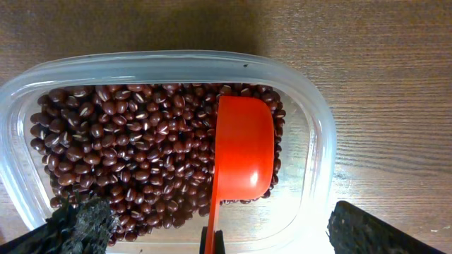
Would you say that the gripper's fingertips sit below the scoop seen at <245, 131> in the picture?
Yes.

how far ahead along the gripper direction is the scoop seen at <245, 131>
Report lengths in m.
0.028 m.

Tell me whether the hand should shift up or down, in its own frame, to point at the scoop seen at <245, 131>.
Up.

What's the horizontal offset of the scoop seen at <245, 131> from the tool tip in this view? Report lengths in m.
0.010 m to the right.

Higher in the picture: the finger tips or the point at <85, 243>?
The finger tips.

